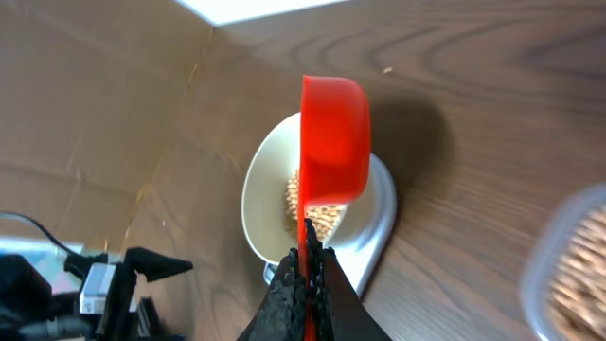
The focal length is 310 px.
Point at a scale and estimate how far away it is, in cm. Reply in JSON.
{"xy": [358, 241], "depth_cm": 32.4}
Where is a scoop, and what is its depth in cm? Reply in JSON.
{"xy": [342, 143], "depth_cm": 10.9}
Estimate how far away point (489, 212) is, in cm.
27.7
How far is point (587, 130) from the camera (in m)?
0.245
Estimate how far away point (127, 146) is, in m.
0.941
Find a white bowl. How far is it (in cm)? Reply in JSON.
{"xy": [275, 164], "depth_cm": 39.9}
